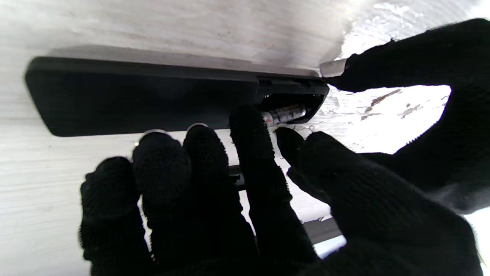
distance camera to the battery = 0.135 m.
